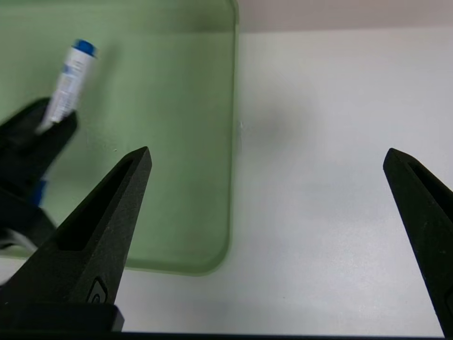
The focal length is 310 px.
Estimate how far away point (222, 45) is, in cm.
28.6
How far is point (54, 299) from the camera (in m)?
0.06
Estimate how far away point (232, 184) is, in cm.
28.5
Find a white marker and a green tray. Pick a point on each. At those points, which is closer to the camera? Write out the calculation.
White marker: pixel (80, 55), depth ≈ 23.7 cm
Green tray: pixel (156, 103), depth ≈ 29.6 cm
Depths: 23.7 < 29.6
Closer: white marker
